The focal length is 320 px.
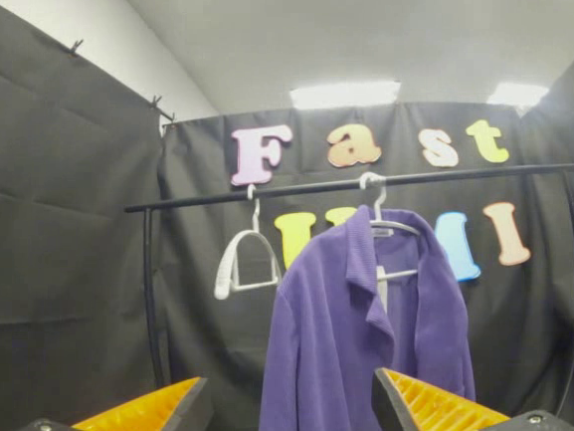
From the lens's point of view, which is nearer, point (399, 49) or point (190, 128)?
point (190, 128)

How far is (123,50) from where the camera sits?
5.097 ft

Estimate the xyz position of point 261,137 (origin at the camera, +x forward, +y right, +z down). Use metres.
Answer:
(1.510, -0.126, -0.431)

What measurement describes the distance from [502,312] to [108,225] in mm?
1544

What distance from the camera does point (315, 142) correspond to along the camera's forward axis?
146.2 cm

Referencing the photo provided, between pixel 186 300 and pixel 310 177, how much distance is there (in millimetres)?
817

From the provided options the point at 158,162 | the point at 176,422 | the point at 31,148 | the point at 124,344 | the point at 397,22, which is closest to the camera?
the point at 176,422

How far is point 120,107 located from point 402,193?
1.347 metres

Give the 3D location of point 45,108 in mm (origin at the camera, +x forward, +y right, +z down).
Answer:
(860, -891, -448)

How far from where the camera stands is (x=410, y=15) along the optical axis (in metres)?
1.983

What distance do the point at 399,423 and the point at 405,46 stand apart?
3.116 m

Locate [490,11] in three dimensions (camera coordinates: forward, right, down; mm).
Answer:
(1653, 1677, -1891)

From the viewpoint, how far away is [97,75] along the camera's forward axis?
115.4 centimetres

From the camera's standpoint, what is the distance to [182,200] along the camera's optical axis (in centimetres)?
65.2

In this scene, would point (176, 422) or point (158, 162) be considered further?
point (158, 162)

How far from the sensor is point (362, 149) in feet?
4.649

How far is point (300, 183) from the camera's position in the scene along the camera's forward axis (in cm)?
141.2

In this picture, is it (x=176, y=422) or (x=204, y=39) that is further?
(x=204, y=39)

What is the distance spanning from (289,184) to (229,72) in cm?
212.1

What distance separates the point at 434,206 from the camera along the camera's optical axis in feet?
3.688

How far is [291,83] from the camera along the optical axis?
3.101 metres

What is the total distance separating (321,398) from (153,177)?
1.394 m

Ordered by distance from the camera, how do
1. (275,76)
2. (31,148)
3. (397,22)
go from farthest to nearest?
(275,76), (397,22), (31,148)
